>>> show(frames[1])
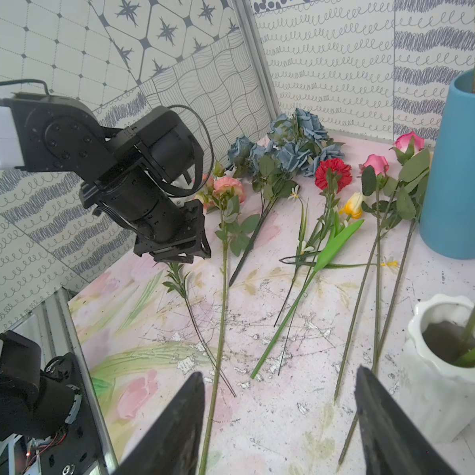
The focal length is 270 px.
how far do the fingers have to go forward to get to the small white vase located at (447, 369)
around 40 mm

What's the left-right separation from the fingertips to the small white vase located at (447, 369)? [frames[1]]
96 mm to the right

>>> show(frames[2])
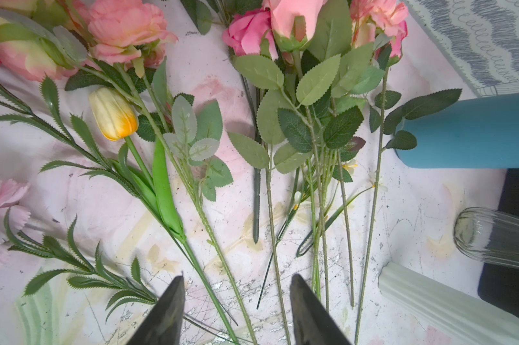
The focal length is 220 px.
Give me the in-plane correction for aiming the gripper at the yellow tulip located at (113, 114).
106 mm to the left / 40 mm up

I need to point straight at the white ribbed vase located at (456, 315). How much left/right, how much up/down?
282 mm to the right / 200 mm down

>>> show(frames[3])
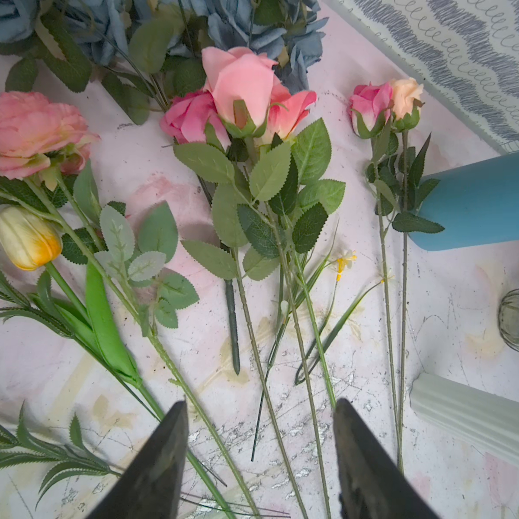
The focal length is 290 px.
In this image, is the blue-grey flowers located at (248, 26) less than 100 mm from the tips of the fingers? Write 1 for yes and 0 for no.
0

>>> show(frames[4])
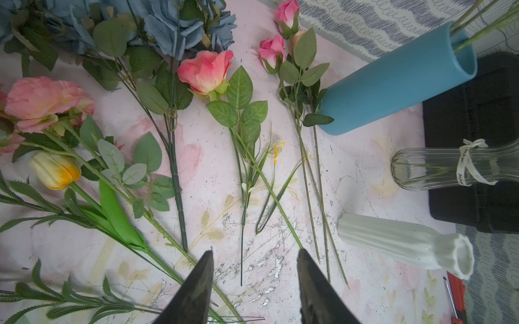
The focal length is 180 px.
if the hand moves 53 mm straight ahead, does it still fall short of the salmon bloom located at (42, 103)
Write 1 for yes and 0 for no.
1

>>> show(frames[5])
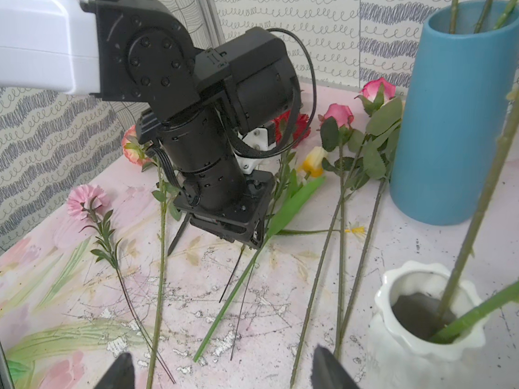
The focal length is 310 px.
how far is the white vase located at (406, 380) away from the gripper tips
around 146 mm

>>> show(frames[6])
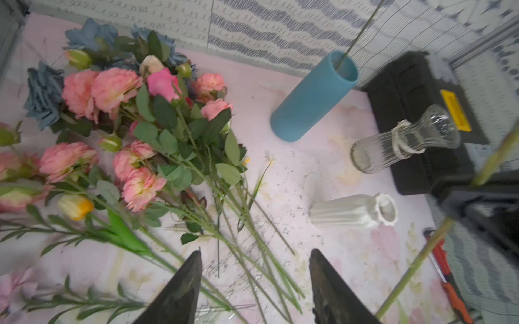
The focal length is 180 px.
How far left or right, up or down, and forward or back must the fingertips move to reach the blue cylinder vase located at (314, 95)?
113 mm to the right / 30 mm up / 300 mm forward

